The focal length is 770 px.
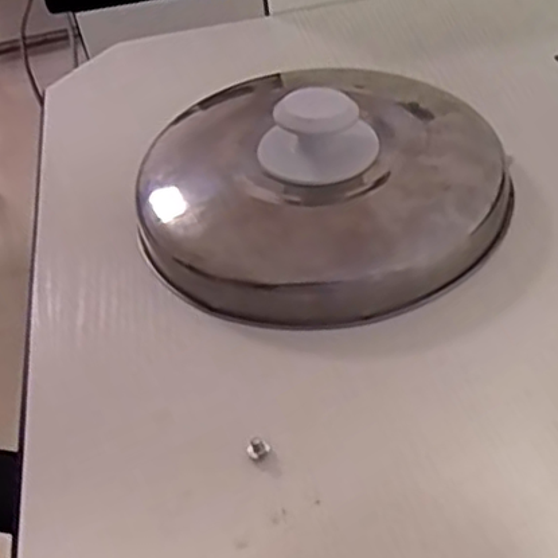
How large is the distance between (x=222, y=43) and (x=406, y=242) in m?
0.29

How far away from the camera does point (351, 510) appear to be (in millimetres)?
264

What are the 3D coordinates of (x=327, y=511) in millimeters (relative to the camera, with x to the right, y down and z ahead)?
(17, 80, 265)

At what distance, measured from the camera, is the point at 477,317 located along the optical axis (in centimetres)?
32.1

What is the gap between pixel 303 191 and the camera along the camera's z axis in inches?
13.95

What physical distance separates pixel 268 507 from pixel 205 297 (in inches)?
4.24

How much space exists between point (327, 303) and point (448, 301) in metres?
0.05

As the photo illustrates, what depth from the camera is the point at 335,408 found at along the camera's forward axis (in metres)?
0.29

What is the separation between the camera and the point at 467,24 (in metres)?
0.52

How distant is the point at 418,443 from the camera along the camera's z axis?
0.911ft

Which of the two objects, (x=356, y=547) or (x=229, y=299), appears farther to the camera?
(x=229, y=299)

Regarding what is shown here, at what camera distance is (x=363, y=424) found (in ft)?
0.94

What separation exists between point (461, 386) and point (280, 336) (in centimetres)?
8.0

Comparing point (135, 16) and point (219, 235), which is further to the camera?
point (135, 16)

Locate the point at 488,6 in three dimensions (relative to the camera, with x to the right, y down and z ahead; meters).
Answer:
(0.150, -0.194, 0.537)

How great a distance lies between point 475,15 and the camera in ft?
1.74

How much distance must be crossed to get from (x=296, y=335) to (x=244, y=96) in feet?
0.58

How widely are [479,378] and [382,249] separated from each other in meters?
0.07

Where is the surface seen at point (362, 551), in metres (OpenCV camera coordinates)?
(0.028, 0.091, 0.255)

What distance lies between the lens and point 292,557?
256 millimetres

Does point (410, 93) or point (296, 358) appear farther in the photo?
point (410, 93)

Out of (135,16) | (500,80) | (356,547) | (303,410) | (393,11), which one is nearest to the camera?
(356,547)

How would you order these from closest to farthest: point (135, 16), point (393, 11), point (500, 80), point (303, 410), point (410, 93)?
1. point (303, 410)
2. point (410, 93)
3. point (500, 80)
4. point (393, 11)
5. point (135, 16)
